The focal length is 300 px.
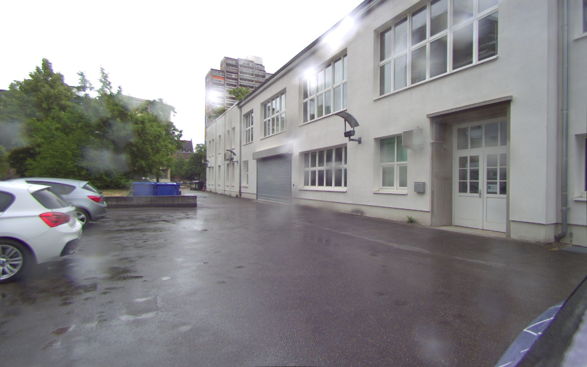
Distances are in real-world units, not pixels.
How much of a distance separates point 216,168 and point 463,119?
31.2 meters

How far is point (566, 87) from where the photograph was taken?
23.5 feet

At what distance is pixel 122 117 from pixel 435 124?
70.0ft

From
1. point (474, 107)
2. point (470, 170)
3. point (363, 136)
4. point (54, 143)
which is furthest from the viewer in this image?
point (54, 143)

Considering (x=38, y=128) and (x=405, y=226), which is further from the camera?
(x=38, y=128)

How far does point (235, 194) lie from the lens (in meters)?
29.8

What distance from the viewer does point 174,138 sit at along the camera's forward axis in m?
51.3

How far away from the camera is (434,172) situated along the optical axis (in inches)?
387

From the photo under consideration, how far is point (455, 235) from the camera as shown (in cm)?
801

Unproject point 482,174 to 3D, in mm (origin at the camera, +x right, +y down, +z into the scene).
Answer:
(5853, -170, 9196)

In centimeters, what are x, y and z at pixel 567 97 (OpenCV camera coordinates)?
(647, -185, 706)

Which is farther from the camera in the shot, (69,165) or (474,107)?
(69,165)

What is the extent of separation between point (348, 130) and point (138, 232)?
369 inches

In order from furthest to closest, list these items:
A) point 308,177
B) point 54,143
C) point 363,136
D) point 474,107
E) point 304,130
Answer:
point 54,143
point 308,177
point 304,130
point 363,136
point 474,107

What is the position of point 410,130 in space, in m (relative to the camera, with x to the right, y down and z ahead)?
(4.03, -1.60, 10.13)

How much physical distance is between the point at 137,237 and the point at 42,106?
3308cm

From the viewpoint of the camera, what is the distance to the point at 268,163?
22.5m

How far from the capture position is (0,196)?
439 centimetres

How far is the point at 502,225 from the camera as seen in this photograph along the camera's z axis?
28.6 feet

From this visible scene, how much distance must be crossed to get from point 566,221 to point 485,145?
292 cm

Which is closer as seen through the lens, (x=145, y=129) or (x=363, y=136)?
(x=363, y=136)

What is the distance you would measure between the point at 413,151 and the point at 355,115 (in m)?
3.15

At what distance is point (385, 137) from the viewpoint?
12398mm
